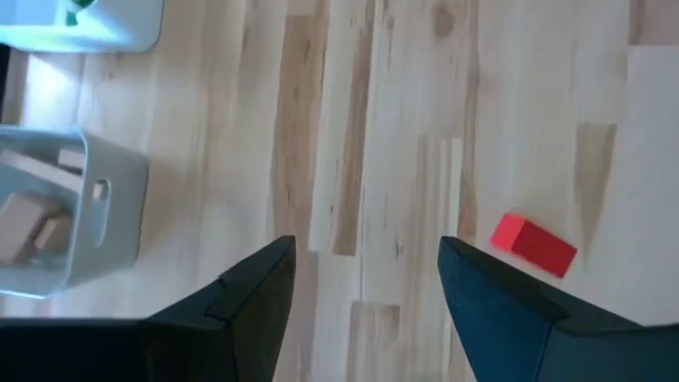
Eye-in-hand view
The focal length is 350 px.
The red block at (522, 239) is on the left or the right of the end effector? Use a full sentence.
Relative to the end effector, the red block at (522, 239) falls on the right.
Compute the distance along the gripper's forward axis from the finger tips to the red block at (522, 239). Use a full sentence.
Along the tool axis, the red block at (522, 239) sits beyond the tool tip by 15.4 cm.
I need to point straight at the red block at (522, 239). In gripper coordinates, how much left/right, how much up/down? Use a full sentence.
To line the gripper up with the red block at (522, 239) in its own frame, it should move 13.7 cm right and 7.4 cm down.
